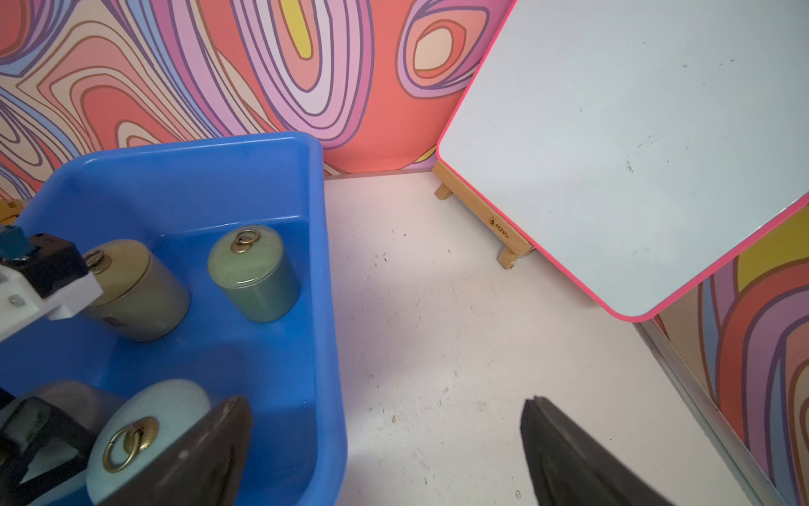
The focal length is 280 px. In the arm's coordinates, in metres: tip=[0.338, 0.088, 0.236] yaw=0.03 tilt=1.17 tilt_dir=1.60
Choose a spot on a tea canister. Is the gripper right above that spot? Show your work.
Tea canister: at (141, 304)
Where the gripper would land: (389, 475)
Gap right in the picture: about -0.267 m
Gap up in the picture: about 0.130 m
Picture right, in the arm's axes = (cos(yaw), sin(yaw)) = (cos(0.03), sin(0.03)) = (1.000, 0.030)
Picture up, in the arm's axes = (-sin(yaw), cos(yaw)) = (-0.030, 1.000)
Move = gap right * picture right + gap up * picture up = -0.267 * (1.000, 0.030) + 0.130 * (-0.030, 1.000) = (-0.271, 0.122) m
Goal = tip + move = (0.338, 0.088) + (-0.271, 0.122) = (0.067, 0.210) m
Length of the move = sqrt((-0.271)^2 + 0.122^2) = 0.297 m
Lined up (within 0.02 m)? 0.297 >= 0.02, so no
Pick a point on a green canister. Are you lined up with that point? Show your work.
Green canister: at (251, 271)
Where the gripper would land: (389, 475)
Gap right in the picture: about -0.147 m
Gap up in the picture: about 0.153 m
Picture right, in the arm's axes = (cos(yaw), sin(yaw)) = (cos(0.03), sin(0.03)) = (1.000, 0.030)
Picture up, in the arm's axes = (-sin(yaw), cos(yaw)) = (-0.030, 1.000)
Move = gap right * picture right + gap up * picture up = -0.147 * (1.000, 0.030) + 0.153 * (-0.030, 1.000) = (-0.152, 0.149) m
Goal = tip + move = (0.338, 0.088) + (-0.152, 0.149) = (0.186, 0.237) m
Length of the move = sqrt((-0.152)^2 + 0.149^2) = 0.213 m
Lined up (within 0.02 m)? 0.213 >= 0.02, so no
